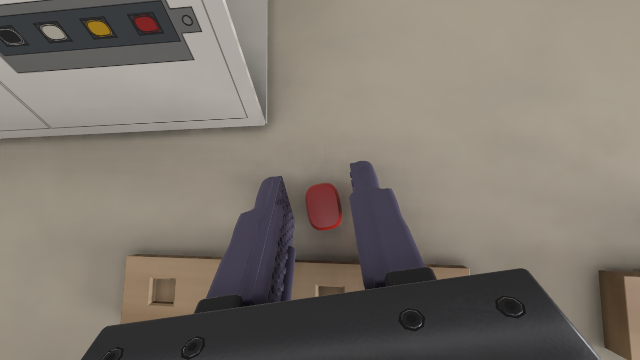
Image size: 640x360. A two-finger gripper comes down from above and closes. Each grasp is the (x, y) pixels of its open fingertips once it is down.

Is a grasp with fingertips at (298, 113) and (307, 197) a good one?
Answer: No

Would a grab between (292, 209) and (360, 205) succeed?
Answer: Yes

